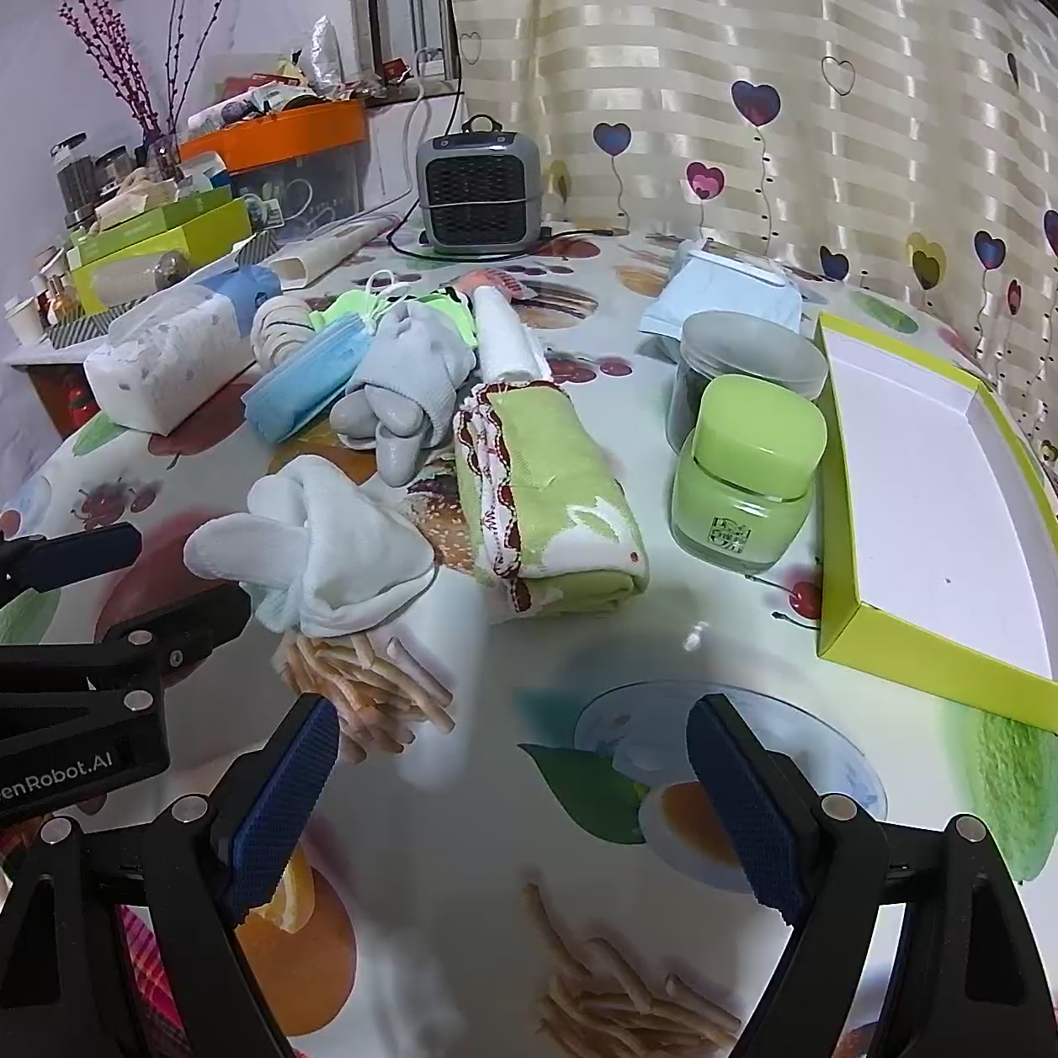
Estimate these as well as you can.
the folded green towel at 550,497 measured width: 57 mm
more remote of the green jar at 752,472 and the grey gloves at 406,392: the grey gloves
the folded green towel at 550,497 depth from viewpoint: 178 mm
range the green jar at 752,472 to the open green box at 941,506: 167 mm
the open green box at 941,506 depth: 210 mm
